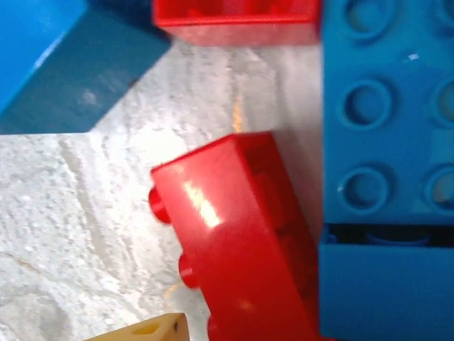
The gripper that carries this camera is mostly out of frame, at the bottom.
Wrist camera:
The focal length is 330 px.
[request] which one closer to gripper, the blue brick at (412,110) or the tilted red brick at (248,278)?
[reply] Pretty sure it's the tilted red brick.
